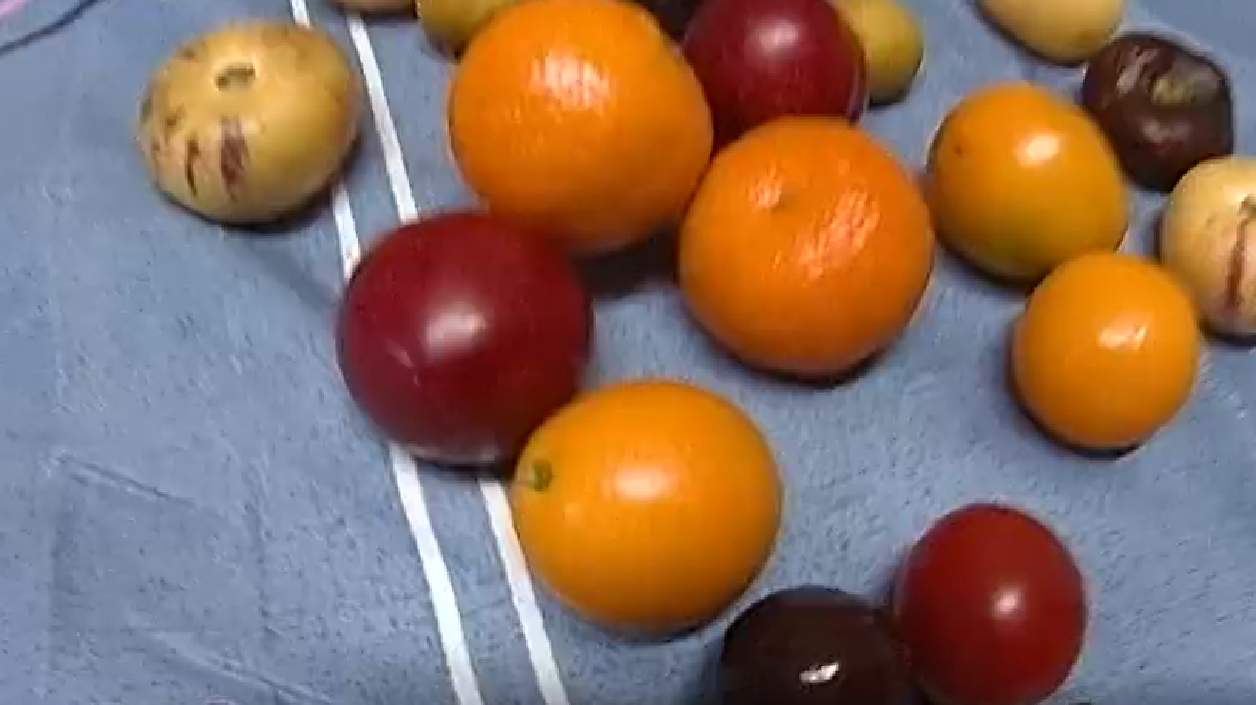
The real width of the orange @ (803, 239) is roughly 4.2 cm.
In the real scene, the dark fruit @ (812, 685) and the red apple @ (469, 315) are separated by 7.0 cm, point to point.
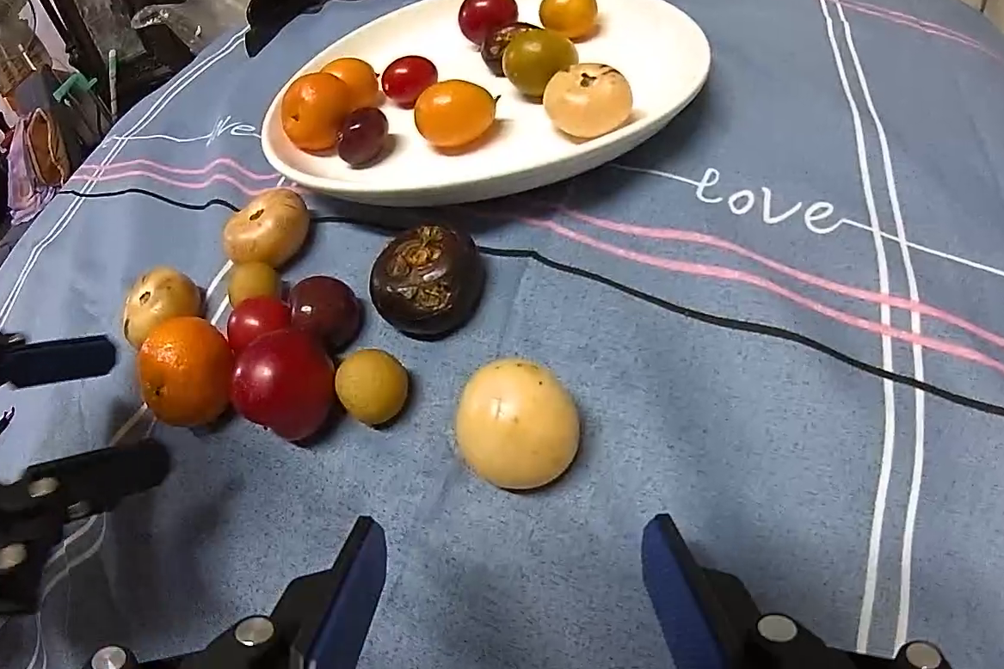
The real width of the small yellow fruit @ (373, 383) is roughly 2.7 cm.
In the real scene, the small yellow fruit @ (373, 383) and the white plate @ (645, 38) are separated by 26.0 cm, point to point.
